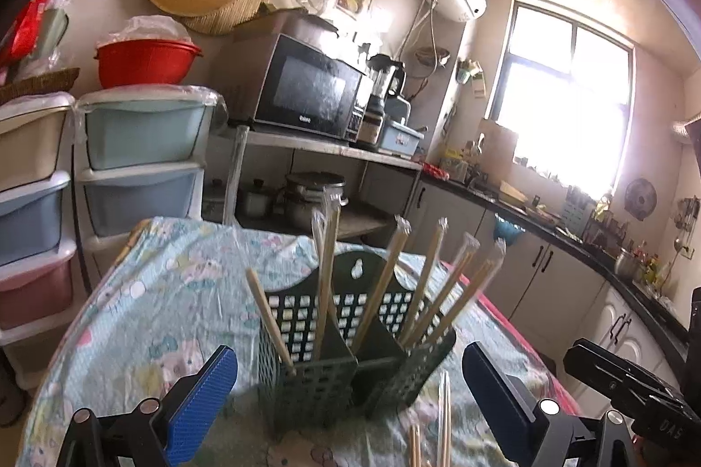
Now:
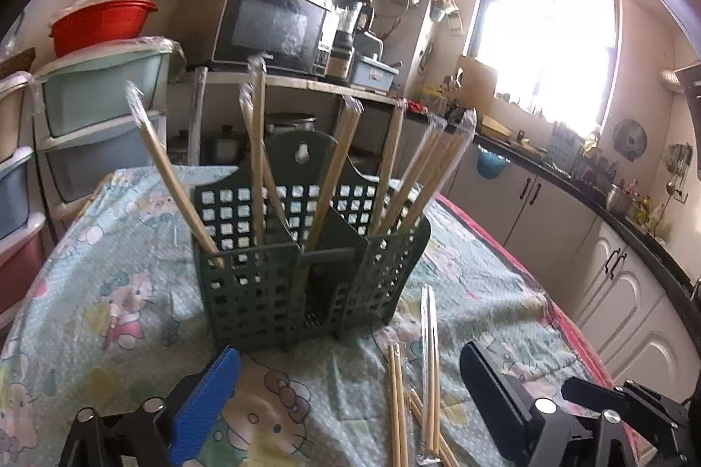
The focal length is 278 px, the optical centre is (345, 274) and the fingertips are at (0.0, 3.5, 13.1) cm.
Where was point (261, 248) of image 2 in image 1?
[326, 362]
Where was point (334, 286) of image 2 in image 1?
[375, 382]
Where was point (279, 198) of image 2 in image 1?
[334, 305]
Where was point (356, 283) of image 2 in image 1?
[392, 380]
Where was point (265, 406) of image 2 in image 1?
out of view
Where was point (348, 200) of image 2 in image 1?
[388, 305]
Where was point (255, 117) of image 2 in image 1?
[327, 247]
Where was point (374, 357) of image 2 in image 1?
[399, 435]
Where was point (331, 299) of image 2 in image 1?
[371, 391]
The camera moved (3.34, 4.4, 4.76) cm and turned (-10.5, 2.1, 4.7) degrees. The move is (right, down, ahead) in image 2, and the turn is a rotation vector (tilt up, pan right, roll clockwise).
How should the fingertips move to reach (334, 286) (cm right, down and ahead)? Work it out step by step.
Match in image 1: (375, 382)
Lens distortion: too large to triangulate
Depth ≈ 21.5 cm
Right of the camera = (x - centre x) · depth / focal length = (334 - 345) · 21.5 / 278 = -0.9 cm
Down from the camera = (y - centre y) · depth / focal length = (286 - 274) · 21.5 / 278 = 0.9 cm
From the fingertips = (right, down, depth) - fingertips = (-0.9, 0.9, 21.5) - (0.0, 3.5, 13.1) = (-0.9, -2.6, 8.4) cm
If I closed now, would that point be between the fingertips? no
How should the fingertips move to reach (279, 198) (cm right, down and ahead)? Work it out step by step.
Match in image 1: (334, 305)
Lens distortion: too large to triangulate
Depth ≈ 20.8 cm
Right of the camera ≈ -5.2 cm
Down from the camera ≈ -6.0 cm
From the fingertips = (right, down, depth) - fingertips = (-5.2, -6.0, 20.8) - (0.0, 3.5, 13.1) = (-5.2, -9.5, 7.7) cm
If I closed now, would that point be between the fingertips? no
